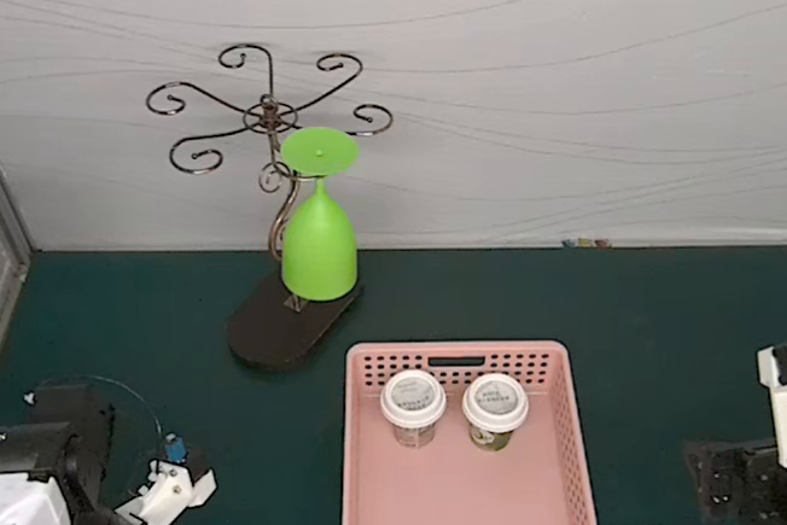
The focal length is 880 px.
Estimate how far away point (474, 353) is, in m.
1.02
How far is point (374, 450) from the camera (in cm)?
102.2
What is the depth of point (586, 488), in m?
0.91
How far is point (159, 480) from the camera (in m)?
0.75
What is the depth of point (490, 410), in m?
0.98
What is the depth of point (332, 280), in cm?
94.8
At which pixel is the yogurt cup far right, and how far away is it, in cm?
(495, 403), 99.7 cm
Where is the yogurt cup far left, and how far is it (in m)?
(414, 400), 0.992 m
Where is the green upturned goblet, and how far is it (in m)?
(321, 272), 0.931 m
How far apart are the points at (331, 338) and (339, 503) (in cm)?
29.2
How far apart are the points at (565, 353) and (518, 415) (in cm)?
10.3
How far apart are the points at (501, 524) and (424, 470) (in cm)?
11.2
